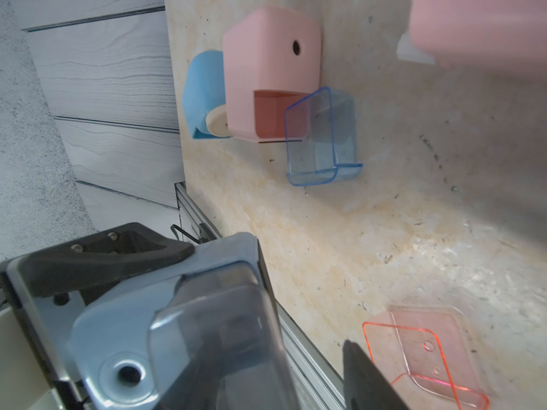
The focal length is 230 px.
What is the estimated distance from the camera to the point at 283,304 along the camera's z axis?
29.8cm

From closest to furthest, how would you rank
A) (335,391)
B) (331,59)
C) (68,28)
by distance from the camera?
1. (331,59)
2. (335,391)
3. (68,28)

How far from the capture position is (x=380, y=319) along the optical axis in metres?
0.173

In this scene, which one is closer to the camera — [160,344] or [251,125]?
[160,344]

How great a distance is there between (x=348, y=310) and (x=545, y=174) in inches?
6.11

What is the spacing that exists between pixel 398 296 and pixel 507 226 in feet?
0.253

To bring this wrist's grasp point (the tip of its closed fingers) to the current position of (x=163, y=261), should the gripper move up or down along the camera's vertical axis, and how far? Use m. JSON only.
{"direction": "up", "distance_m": 0.029}

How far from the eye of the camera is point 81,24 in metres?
0.473

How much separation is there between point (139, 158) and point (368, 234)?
1.965 ft

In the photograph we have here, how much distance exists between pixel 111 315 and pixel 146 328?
0.57 inches

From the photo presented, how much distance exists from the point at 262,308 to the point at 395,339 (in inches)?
5.37

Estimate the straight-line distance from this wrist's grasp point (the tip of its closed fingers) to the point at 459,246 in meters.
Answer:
0.108

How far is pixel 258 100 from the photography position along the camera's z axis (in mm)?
171

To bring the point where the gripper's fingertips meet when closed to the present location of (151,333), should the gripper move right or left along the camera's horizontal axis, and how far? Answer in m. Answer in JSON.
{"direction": "left", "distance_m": 0.048}

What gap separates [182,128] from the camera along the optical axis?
52.3 centimetres

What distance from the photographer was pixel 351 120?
0.160m

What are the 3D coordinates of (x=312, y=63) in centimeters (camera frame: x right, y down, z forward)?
(2.9, -9.6, 17.3)

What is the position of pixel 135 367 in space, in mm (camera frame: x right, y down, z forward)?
(-52, 58, 86)

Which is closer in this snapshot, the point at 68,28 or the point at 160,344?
the point at 160,344

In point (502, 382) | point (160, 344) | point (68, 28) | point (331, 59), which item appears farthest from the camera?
point (68, 28)

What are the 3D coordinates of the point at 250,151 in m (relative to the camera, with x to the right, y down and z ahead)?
(-0.029, -0.062, 0.294)

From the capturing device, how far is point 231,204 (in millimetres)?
377

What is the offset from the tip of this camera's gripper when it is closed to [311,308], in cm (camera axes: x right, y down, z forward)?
(3.8, 5.1, 15.6)

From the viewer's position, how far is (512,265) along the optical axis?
104mm

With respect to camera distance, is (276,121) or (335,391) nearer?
(276,121)

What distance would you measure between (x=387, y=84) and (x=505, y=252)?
4.10 inches

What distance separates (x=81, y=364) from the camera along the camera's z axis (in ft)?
0.284
